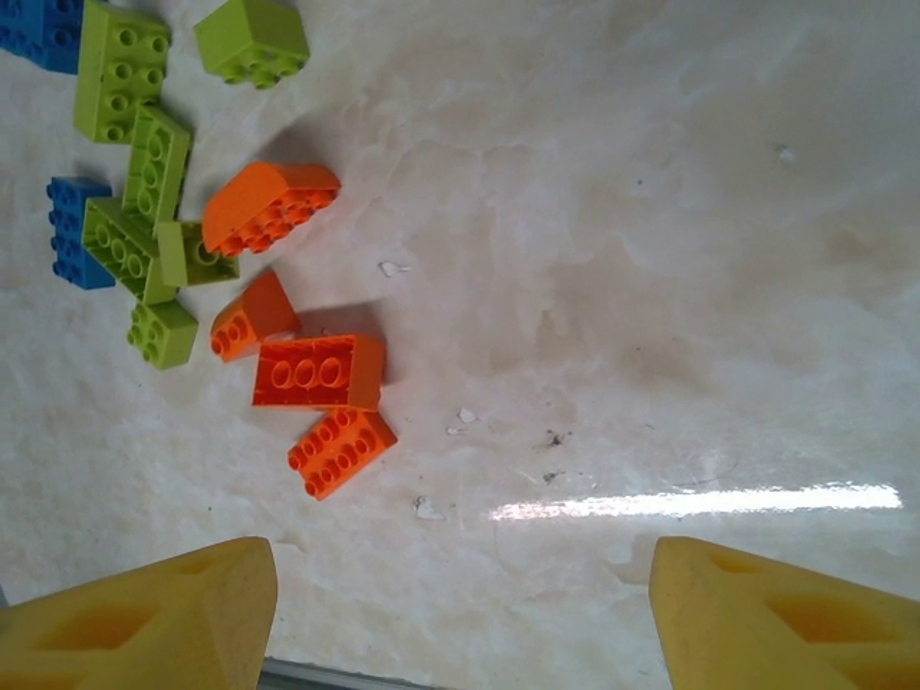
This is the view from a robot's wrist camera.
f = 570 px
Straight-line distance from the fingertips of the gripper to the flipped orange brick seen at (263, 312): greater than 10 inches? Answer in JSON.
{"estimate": false}
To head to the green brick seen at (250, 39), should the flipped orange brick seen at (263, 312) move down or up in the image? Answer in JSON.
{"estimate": "up"}
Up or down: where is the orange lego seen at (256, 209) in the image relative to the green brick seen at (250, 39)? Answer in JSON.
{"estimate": "down"}
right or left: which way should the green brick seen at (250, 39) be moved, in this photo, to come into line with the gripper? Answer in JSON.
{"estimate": "right"}
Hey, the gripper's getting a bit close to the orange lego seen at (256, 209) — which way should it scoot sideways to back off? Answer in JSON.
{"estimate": "right"}
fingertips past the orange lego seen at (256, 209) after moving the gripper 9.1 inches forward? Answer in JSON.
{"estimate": true}
